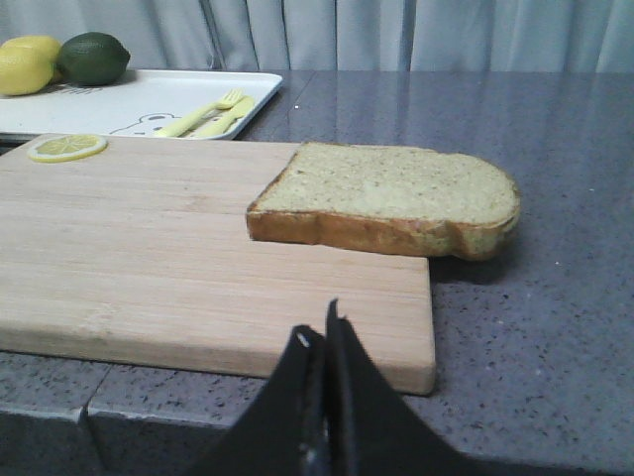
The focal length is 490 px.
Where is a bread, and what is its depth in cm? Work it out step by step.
Pixel: (386, 197)
Edge pixels: (263, 190), (519, 209)
Apparent size = sqrt((519 - 263)^2 + (209 - 190)^2) = 257 px
Actual size ≈ 14.0 cm
Depth = focal length * actual size / apparent size = 490 * 14.0 / 257 = 26.7 cm
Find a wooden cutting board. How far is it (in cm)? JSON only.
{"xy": [149, 249], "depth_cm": 26.1}
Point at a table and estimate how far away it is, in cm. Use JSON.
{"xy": [556, 328], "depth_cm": 22.5}
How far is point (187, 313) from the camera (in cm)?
21.5
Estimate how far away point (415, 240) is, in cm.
24.7
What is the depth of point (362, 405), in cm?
7.8
